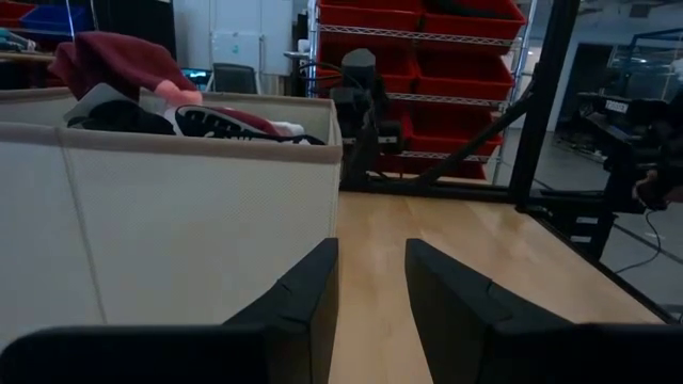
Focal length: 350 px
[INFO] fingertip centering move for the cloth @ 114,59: Left 7.5 in, up 2.5 in.
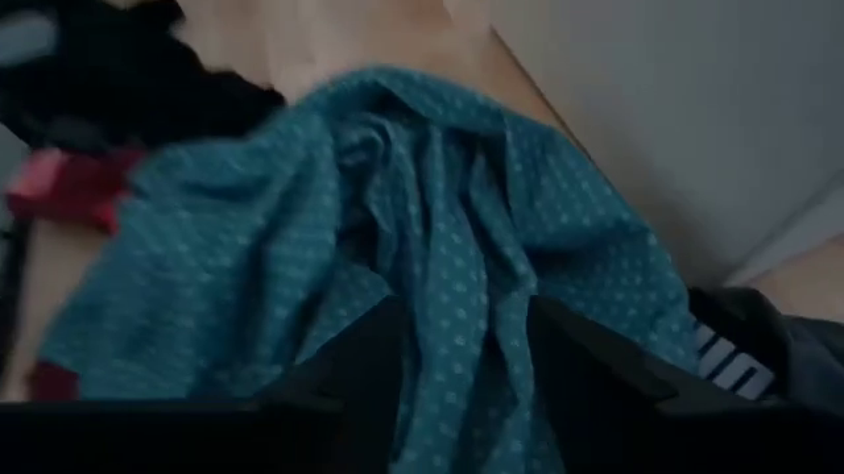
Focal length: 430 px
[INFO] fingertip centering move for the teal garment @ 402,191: Left 0.9 in, up 0.2 in.
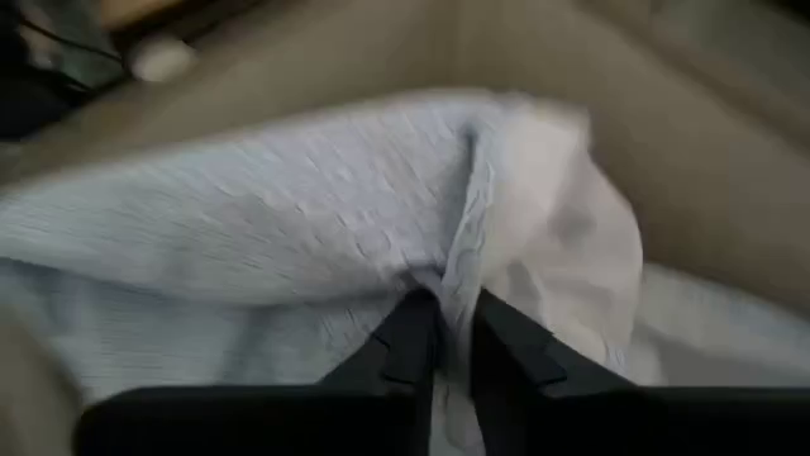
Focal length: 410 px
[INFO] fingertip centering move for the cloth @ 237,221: Left 2.3 in, up 0.7 in.
